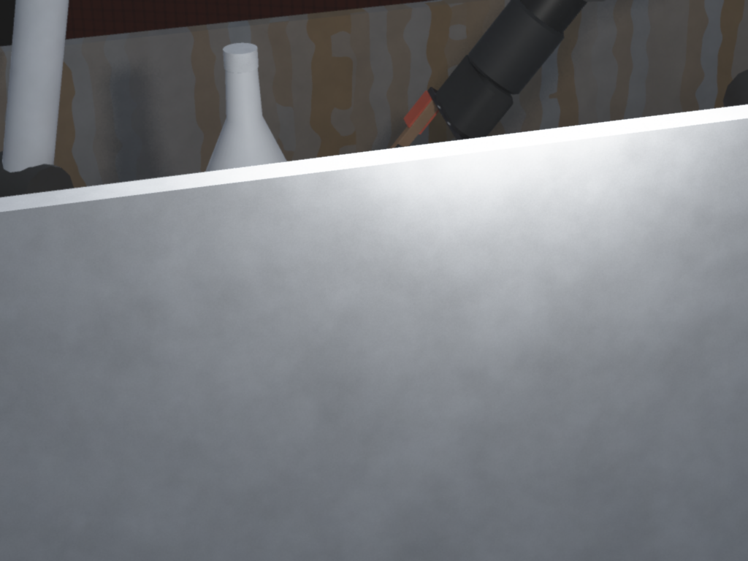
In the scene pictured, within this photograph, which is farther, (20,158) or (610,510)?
(20,158)

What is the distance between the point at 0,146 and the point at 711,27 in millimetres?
872

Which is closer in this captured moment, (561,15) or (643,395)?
(643,395)

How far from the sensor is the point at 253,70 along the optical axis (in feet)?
5.126

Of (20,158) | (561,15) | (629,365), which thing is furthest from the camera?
(20,158)

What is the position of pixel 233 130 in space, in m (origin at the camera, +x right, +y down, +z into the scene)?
(-0.124, -0.132, 1.581)

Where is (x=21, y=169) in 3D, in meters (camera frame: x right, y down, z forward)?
(-0.348, -0.110, 1.775)

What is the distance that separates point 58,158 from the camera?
2.066 meters

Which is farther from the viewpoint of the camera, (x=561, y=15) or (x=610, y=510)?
(x=561, y=15)

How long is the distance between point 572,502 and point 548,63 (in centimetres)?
110.5

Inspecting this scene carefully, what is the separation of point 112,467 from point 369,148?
1.151m

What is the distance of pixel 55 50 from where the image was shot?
1755mm

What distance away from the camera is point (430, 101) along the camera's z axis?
1.705 metres

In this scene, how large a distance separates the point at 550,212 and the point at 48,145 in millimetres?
845

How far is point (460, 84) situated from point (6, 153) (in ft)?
1.529

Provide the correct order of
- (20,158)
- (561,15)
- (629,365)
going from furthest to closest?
(20,158), (561,15), (629,365)

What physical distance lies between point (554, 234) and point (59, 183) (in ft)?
2.764

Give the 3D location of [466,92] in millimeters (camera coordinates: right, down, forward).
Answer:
(84, -171, 1635)

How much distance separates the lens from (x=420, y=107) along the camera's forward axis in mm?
1712

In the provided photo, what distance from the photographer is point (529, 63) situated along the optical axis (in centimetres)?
161.7

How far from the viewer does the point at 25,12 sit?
173.8cm

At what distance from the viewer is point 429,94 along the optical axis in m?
1.711

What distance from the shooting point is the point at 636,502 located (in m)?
1.166
